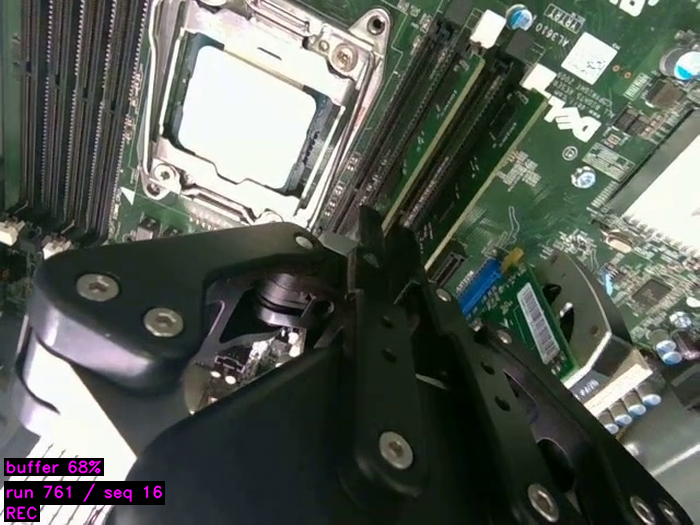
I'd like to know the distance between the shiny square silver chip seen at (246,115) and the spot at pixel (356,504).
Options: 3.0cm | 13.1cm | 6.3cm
13.1cm
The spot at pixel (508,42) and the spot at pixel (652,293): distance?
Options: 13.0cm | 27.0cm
13.0cm
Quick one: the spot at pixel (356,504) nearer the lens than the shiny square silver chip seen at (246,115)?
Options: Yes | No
Yes
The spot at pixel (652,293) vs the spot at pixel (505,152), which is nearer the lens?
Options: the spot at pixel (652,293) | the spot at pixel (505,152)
the spot at pixel (505,152)
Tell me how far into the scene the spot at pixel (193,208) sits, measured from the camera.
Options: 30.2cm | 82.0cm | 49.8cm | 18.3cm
18.3cm
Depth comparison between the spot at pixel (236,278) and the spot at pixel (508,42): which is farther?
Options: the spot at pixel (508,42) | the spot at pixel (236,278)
the spot at pixel (508,42)
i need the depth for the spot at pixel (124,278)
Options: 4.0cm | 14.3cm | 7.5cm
7.5cm
